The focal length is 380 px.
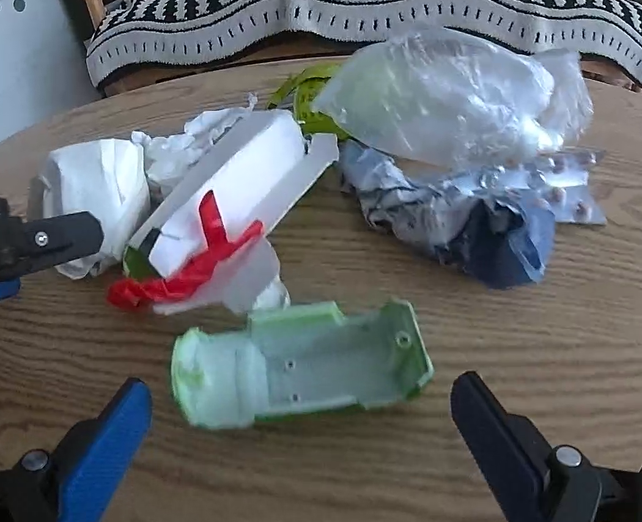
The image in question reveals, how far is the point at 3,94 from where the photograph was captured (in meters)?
0.86

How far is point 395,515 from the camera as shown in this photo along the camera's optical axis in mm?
98

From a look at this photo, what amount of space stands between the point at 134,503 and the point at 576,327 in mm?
189

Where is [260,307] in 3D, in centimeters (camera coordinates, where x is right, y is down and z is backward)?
(-2.0, 1.6, -12.5)

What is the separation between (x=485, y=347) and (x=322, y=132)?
0.13 metres

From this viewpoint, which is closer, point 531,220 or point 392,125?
point 531,220

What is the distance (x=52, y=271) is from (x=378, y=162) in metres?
0.20

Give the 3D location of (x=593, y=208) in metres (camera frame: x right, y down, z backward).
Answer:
(0.153, -0.031, -0.168)

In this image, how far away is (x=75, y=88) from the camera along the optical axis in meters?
1.23

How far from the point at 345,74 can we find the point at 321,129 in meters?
0.03

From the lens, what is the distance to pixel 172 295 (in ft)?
0.45

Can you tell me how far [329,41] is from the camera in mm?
783

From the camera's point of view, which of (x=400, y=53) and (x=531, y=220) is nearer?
(x=531, y=220)

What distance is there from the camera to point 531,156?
158 mm

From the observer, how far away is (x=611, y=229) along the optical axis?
15.9cm

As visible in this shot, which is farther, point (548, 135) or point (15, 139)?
point (15, 139)

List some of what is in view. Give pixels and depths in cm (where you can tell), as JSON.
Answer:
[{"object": "white box", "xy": [235, 194], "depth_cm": 15.3}, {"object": "round wooden table", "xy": [577, 365], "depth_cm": 11.9}, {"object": "clear plastic bag", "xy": [442, 102]}, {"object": "blue-grey wrapper", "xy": [485, 231], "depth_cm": 12.7}, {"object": "red strip", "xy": [204, 261], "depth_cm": 14.1}, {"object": "green plastic shell", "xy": [302, 371]}]

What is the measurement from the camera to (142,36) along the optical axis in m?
0.78
